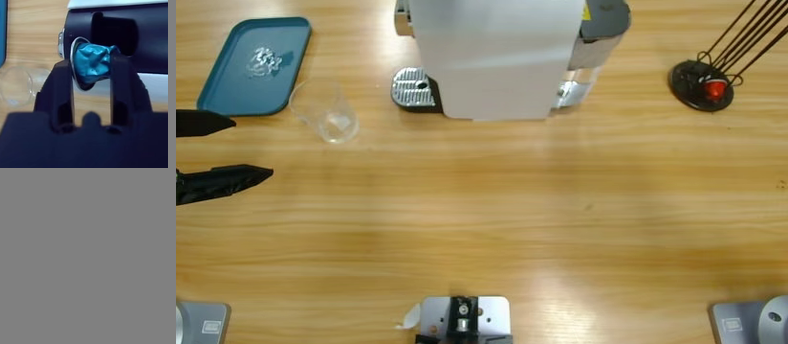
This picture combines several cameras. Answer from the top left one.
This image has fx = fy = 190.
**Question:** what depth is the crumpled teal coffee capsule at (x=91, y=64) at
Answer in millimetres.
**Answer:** 118 millimetres.

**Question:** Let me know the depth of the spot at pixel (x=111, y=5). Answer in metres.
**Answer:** 0.145 metres.

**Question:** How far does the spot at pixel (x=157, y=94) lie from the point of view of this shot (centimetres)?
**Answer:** 14.6 centimetres.

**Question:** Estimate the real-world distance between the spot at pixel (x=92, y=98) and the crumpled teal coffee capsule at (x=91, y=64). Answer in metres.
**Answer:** 0.277 metres.

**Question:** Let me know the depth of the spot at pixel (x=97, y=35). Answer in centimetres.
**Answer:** 14.8 centimetres.

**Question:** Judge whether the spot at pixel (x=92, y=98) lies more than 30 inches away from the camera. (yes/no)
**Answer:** No.

